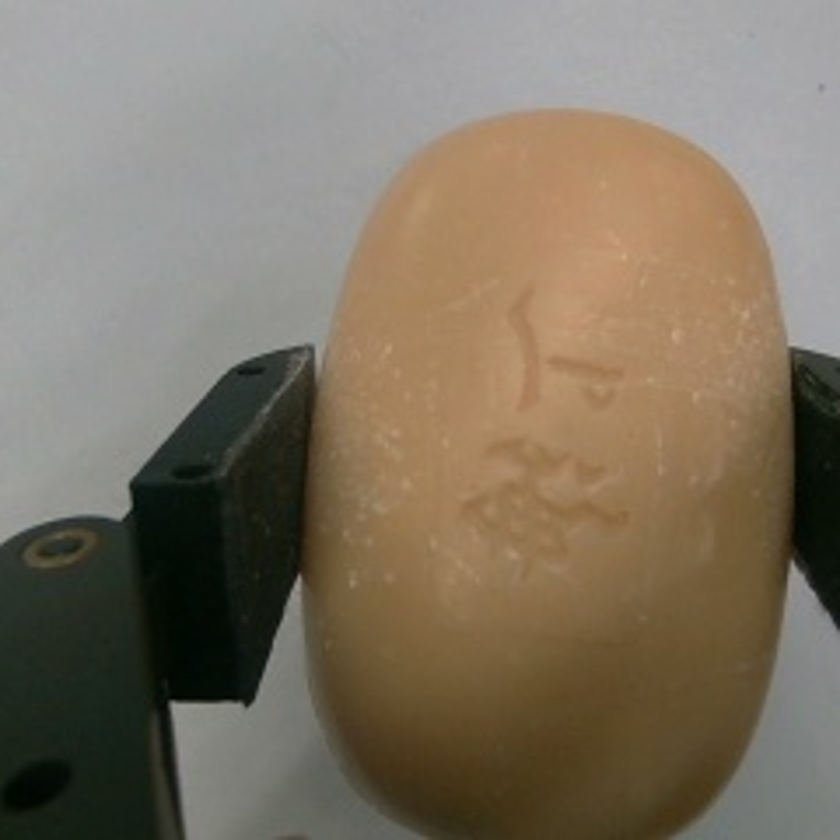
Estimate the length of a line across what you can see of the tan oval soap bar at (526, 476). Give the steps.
True span ~ 5.5 cm
Edges: (309, 476), (789, 476)
Span in the image = 789 - 309 = 480 px
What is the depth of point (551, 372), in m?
0.077
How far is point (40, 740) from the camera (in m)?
0.050
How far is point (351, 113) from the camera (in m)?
0.164
